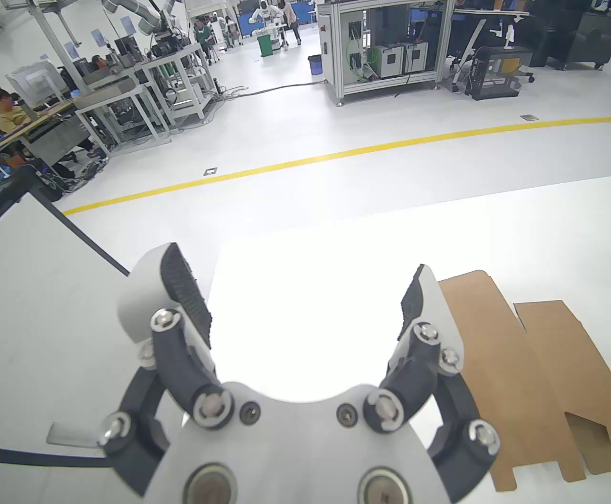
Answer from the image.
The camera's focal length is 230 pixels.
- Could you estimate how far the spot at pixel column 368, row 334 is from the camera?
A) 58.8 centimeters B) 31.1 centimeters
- B
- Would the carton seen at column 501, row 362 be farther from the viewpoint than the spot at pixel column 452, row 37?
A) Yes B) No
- B
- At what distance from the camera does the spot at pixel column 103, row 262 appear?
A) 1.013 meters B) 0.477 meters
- B
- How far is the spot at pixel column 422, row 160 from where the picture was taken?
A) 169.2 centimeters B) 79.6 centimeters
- A
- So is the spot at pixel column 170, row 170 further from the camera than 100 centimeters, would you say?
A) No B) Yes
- B
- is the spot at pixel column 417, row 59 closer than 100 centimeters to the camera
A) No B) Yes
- A
